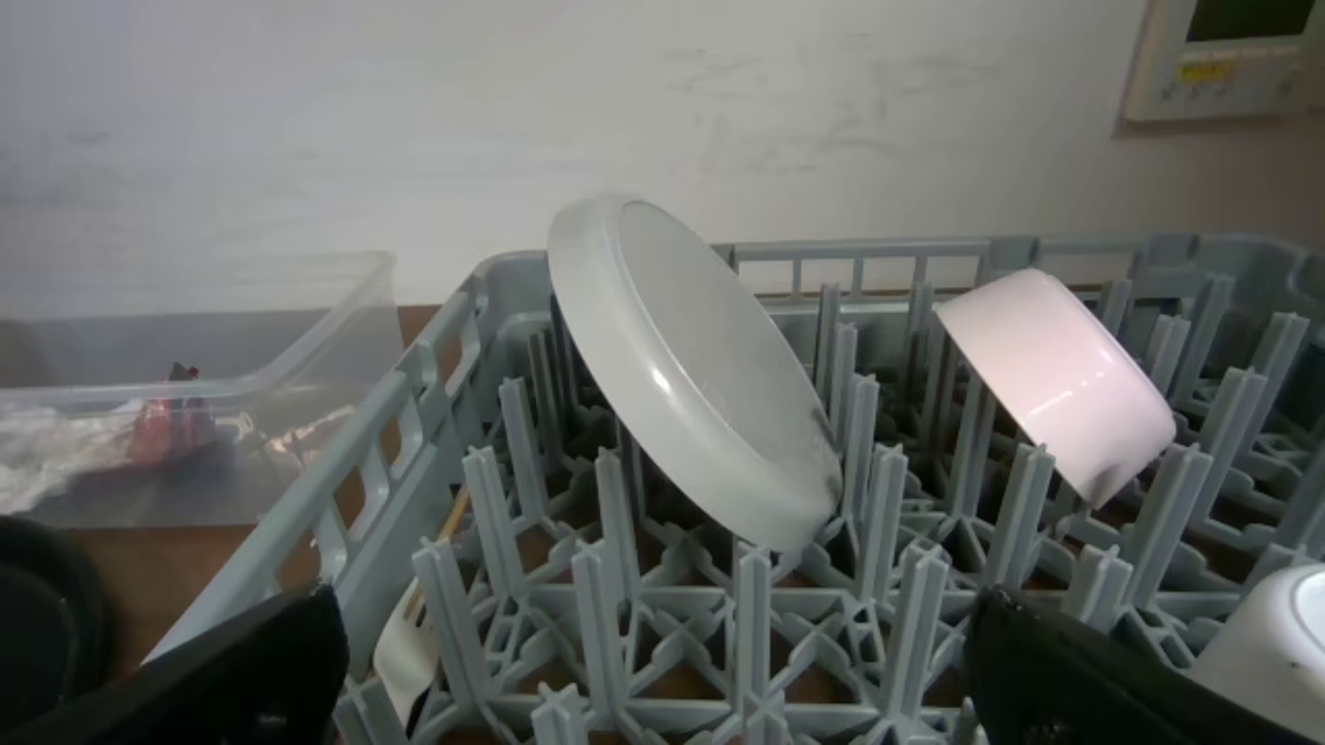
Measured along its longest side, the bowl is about 10.1 centimeters.
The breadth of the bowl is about 5.5 centimeters.
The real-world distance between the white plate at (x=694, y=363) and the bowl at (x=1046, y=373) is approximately 15.2 centimeters.
